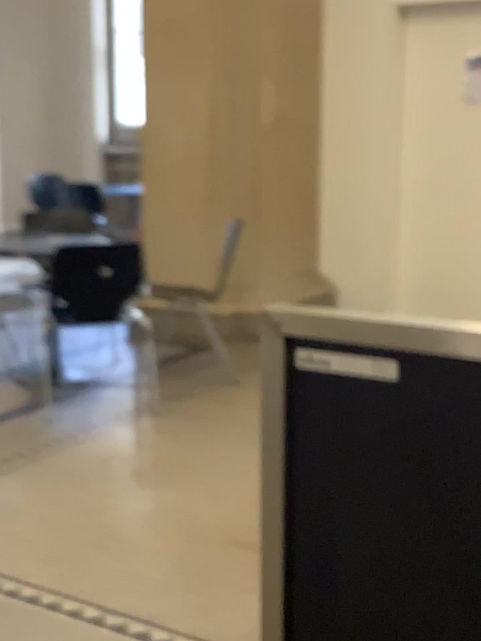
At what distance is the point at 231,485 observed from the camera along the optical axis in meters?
4.05

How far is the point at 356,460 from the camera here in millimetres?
1203

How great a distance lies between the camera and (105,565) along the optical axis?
336 centimetres

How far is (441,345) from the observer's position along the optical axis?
3.69 ft

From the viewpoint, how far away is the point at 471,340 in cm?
111

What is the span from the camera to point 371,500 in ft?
3.95

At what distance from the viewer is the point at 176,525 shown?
3680 millimetres

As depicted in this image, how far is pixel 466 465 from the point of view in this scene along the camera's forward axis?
114 centimetres
